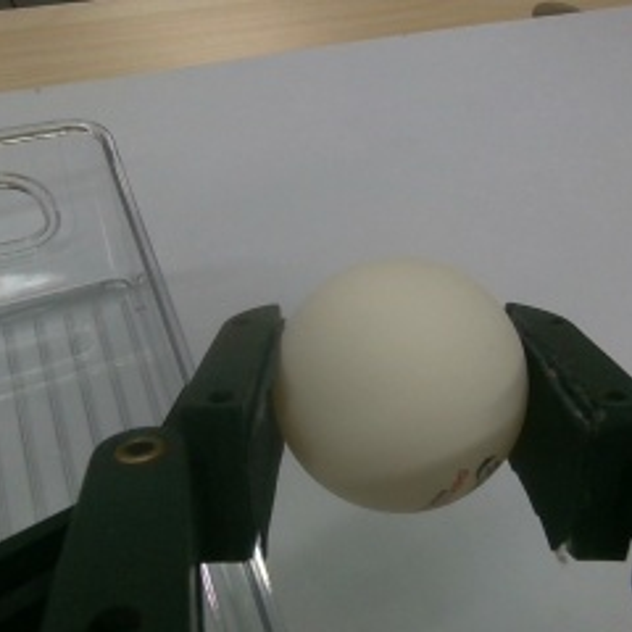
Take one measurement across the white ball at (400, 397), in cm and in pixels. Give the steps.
Actual span ≈ 3.3 cm
Opposite edges: (400, 262), (400, 509)
Span in pixels = 509 - 262 = 247 px
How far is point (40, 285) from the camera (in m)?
0.212
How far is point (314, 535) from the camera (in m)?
0.181
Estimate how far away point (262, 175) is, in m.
0.259
